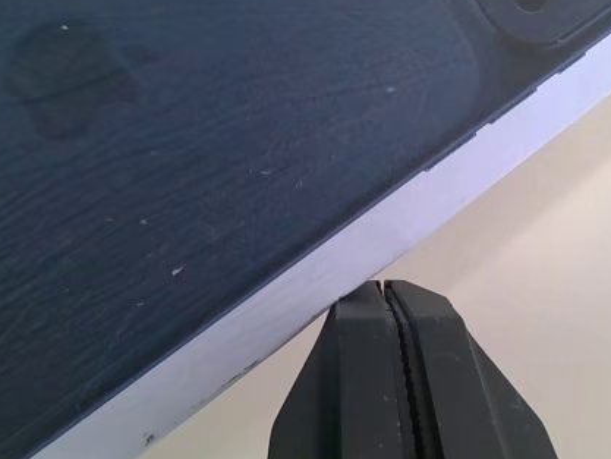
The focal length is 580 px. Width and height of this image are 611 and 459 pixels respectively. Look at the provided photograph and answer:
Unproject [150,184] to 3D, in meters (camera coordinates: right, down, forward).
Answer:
(-0.023, -0.007, 0.086)

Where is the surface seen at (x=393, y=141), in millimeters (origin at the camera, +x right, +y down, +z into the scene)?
(14, -14, 94)

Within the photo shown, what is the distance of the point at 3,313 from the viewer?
0.266ft

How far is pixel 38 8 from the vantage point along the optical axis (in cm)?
8.6

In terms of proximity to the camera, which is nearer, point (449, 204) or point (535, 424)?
point (535, 424)

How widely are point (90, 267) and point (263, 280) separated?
25mm

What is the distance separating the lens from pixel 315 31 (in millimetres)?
93

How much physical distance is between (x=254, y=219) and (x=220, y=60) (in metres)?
0.025

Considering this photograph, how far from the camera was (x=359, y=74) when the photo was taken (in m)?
0.094

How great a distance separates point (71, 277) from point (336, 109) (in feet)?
0.154

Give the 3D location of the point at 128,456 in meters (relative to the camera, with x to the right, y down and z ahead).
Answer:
(-0.026, 0.033, 0.082)

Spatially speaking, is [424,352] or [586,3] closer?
[424,352]

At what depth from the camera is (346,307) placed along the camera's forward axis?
0.089 meters

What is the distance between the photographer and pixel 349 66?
94mm

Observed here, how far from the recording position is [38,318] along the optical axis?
0.082m

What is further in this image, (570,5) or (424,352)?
(570,5)

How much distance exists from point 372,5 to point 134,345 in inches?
2.57

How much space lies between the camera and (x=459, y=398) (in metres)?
0.065

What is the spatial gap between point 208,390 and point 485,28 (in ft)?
0.245

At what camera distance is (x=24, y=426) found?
80 mm

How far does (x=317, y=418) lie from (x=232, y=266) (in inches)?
1.14
